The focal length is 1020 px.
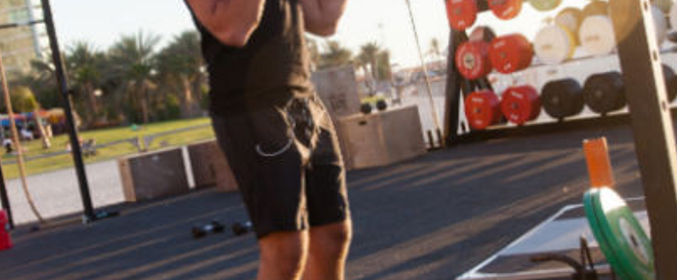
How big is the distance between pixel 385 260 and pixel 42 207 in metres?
11.2

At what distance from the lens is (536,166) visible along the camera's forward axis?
8027mm

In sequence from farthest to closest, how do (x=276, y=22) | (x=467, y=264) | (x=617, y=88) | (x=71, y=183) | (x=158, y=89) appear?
(x=158, y=89) → (x=71, y=183) → (x=617, y=88) → (x=467, y=264) → (x=276, y=22)

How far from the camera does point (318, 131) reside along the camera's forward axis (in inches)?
98.0

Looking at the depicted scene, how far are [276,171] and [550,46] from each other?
8033 mm

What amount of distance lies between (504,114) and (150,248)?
206 inches

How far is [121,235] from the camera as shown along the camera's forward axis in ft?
26.5

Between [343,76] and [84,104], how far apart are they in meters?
33.4

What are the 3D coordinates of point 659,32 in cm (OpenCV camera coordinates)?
(277, -95, 927)

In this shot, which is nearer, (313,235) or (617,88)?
(313,235)

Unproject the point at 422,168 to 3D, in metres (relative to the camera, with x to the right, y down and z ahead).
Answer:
(0.76, 0.26, 9.71)

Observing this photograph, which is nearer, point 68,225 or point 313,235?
point 313,235

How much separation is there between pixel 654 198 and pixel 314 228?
80 centimetres

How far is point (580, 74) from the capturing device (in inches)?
444

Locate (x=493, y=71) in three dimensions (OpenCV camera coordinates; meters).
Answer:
(1.58, -0.73, 10.86)

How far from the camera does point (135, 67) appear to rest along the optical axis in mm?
42841

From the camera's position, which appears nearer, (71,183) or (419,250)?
(419,250)

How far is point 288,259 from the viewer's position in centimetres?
236

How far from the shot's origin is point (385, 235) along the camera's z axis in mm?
5802

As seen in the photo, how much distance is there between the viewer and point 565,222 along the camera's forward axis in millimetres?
5185

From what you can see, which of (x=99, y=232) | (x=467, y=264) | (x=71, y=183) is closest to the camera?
(x=467, y=264)

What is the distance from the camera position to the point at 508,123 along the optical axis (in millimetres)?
11707

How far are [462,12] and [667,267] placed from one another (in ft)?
29.3
